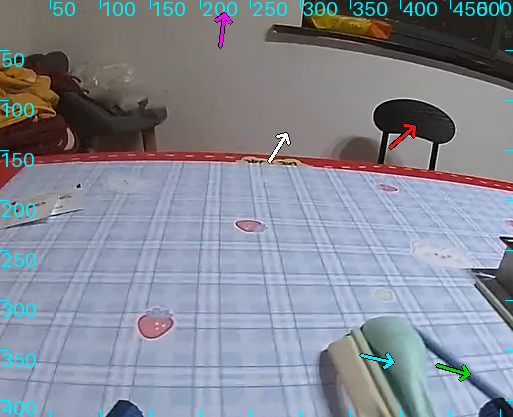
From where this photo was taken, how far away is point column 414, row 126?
115.7 cm
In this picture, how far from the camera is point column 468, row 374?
23.2 cm
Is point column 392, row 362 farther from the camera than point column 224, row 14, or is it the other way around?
point column 224, row 14
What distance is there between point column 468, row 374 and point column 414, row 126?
104.2 cm
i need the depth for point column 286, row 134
133.4 cm
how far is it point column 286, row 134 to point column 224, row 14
44.0 cm
